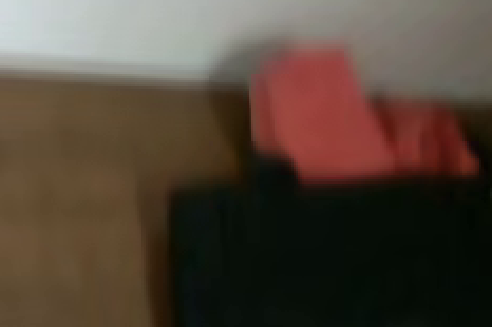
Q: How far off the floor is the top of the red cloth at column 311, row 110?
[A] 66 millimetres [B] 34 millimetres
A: [A] 66 millimetres
